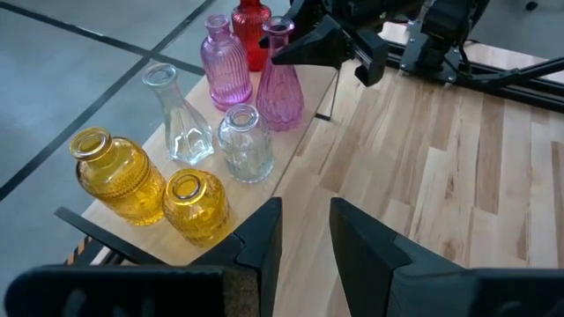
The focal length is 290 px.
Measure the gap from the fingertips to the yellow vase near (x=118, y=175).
224 millimeters
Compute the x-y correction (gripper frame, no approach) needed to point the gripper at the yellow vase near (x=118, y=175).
164 millimeters to the left / 47 millimeters down
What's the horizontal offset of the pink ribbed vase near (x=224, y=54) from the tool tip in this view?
86 millimeters to the left
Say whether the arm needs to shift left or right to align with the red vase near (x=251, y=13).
left
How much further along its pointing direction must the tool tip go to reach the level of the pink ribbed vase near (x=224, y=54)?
286 millimeters
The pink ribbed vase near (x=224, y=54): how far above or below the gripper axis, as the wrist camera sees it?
60 millimeters up
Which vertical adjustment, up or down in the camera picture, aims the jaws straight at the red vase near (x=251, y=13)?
up
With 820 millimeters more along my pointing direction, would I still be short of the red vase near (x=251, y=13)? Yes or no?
no
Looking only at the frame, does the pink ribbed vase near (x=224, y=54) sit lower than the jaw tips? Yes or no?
no
